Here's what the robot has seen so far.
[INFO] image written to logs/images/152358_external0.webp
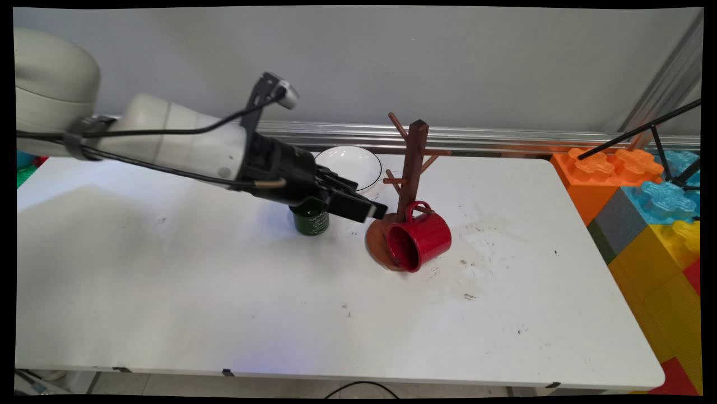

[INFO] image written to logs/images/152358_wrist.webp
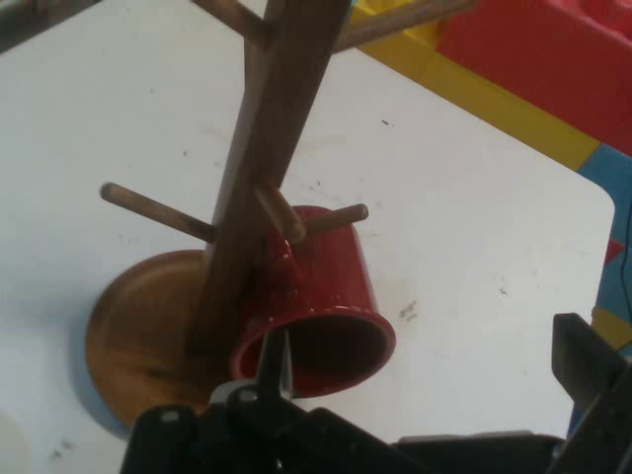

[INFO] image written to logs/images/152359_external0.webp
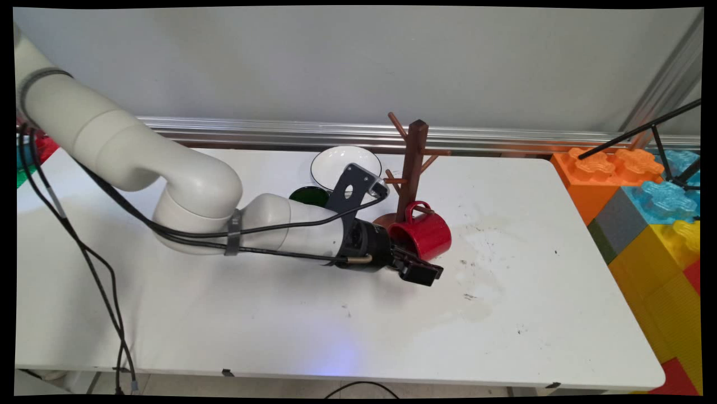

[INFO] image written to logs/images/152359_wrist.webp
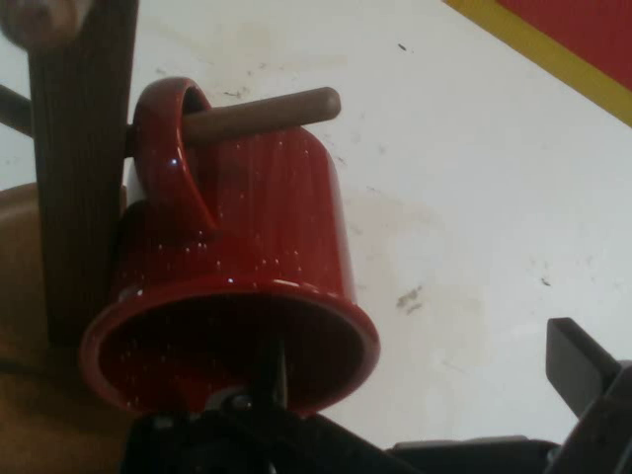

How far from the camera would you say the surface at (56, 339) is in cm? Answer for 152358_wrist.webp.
41.3 centimetres

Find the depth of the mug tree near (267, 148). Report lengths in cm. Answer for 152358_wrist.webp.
25.8 centimetres

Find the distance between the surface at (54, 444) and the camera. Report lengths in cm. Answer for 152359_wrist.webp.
24.9 centimetres

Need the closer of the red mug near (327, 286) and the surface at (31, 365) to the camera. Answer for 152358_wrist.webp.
The red mug near (327, 286)

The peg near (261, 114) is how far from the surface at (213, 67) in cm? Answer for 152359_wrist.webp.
26.7 centimetres

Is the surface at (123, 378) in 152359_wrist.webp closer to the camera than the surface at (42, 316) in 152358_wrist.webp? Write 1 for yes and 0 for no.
1

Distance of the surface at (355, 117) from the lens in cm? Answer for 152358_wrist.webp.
65.1 centimetres

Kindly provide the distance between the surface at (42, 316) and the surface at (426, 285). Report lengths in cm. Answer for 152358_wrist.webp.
31.3 centimetres

